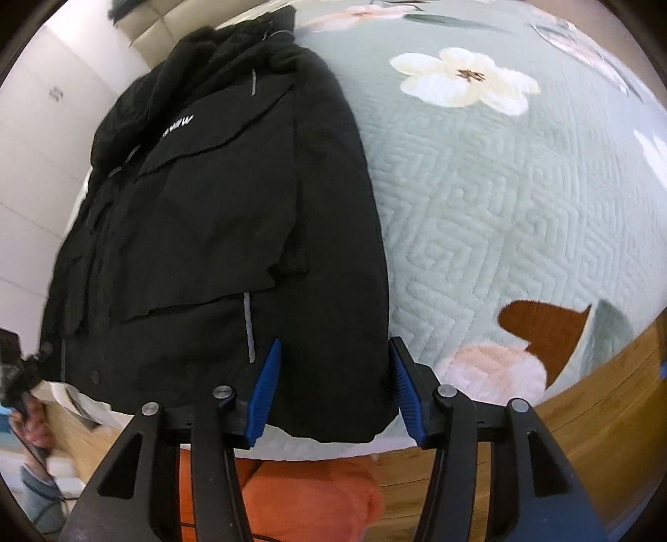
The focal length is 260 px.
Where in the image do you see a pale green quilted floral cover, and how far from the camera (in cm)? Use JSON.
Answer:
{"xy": [480, 200], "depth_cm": 13.5}

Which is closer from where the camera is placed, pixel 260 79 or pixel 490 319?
pixel 490 319

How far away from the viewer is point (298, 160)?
0.145m

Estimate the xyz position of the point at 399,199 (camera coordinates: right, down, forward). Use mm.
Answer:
(42, -48, 148)

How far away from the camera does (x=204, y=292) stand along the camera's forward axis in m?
0.140

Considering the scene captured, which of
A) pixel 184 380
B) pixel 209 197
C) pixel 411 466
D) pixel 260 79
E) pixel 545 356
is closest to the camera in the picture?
pixel 545 356

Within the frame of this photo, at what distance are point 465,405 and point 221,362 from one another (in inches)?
4.80

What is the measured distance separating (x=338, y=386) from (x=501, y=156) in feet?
0.594

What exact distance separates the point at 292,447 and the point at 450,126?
25.2 centimetres

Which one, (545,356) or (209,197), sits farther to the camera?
(209,197)

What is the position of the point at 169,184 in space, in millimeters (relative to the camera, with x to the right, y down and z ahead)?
(-142, -83, 181)

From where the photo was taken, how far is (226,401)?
0.223 ft

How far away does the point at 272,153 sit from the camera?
6.32 inches

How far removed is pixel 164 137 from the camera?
207 millimetres

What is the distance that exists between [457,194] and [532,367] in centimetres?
11.4

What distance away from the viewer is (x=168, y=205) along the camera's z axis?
17.5 cm

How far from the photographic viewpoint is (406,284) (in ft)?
0.435

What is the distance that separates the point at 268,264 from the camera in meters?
0.129
